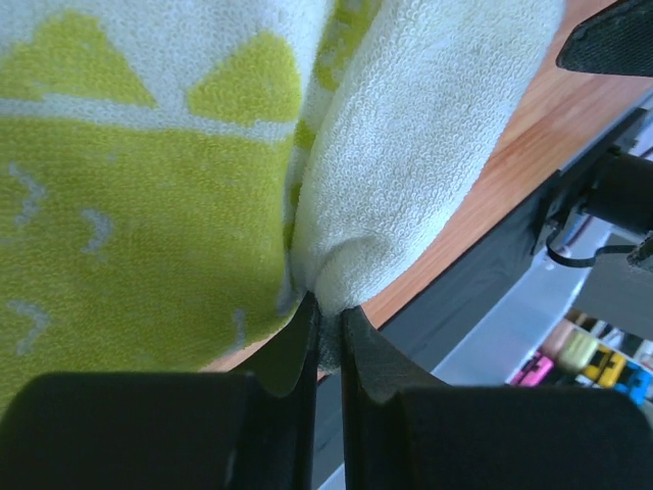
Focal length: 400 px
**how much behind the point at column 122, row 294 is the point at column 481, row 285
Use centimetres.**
In this image, the point at column 481, row 285 is behind the point at column 122, row 294 by roughly 22.5 cm.

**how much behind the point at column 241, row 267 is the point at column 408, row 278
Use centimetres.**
In this image, the point at column 408, row 278 is behind the point at column 241, row 267 by roughly 12.0 cm.

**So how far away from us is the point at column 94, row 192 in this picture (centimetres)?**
The distance from the camera to the point at column 94, row 192 is 7.5 cm.

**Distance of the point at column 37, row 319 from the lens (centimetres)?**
From where the picture was taken, the point at column 37, row 319 is about 8.0 cm away.

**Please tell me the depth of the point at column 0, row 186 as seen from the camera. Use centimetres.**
In this image, the depth of the point at column 0, row 186 is roughly 6.6 cm.

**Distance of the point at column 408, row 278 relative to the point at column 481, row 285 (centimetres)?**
The direct distance between the point at column 481, row 285 and the point at column 408, row 278 works out to 11.7 cm.

